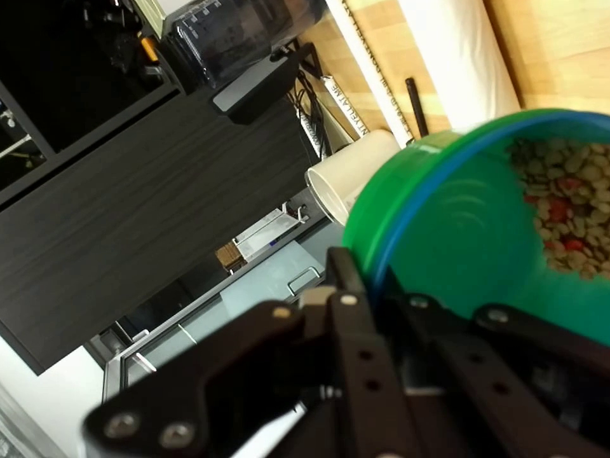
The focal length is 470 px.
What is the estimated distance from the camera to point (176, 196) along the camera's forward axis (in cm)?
101.3

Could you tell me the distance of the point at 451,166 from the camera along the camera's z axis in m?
0.141

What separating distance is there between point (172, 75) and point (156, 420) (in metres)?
0.517

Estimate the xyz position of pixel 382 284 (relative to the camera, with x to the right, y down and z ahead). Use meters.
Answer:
(0.023, 0.017, 0.142)

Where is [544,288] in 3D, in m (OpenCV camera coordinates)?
(0.100, 0.025, 0.203)

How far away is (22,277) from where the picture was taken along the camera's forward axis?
0.985 metres

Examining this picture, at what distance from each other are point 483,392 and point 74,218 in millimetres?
1037

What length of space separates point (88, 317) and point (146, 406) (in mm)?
1072

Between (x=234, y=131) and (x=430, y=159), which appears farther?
(x=234, y=131)

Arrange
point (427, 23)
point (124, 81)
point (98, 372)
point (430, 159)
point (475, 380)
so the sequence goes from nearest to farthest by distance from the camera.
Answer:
point (475, 380)
point (430, 159)
point (427, 23)
point (124, 81)
point (98, 372)

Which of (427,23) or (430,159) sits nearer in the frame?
(430,159)

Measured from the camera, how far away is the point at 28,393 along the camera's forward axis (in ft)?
11.461

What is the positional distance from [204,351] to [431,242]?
0.402 feet

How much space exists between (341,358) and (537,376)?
5.1 cm

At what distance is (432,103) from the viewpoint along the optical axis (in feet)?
1.720

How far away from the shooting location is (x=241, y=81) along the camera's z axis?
26.08 inches

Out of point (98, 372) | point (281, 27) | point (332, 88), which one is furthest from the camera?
point (98, 372)

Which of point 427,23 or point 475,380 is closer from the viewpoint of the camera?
point 475,380

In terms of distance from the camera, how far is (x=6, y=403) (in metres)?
3.436

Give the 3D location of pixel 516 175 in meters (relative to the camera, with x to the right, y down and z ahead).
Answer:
(0.084, -0.022, 0.193)

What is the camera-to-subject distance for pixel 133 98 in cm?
115.6

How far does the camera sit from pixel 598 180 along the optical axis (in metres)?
0.171

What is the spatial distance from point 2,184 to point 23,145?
0.105 m
